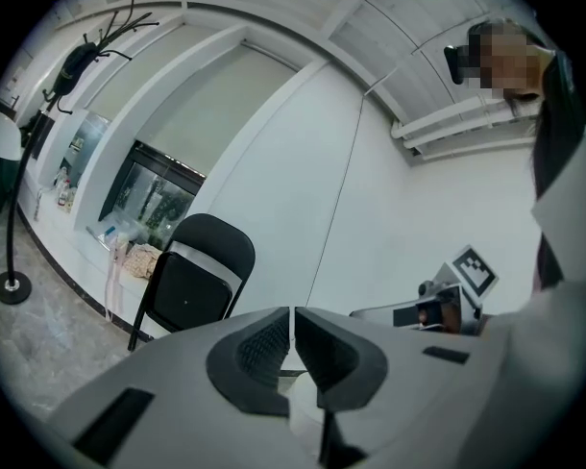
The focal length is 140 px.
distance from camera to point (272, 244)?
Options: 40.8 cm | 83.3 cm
83.3 cm
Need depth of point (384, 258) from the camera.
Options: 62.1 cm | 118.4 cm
118.4 cm
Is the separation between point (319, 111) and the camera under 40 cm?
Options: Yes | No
No
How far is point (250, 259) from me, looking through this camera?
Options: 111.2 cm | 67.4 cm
67.4 cm
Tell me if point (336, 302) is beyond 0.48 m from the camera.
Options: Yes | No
Yes
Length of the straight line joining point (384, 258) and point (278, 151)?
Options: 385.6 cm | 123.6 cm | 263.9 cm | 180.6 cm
123.6 cm
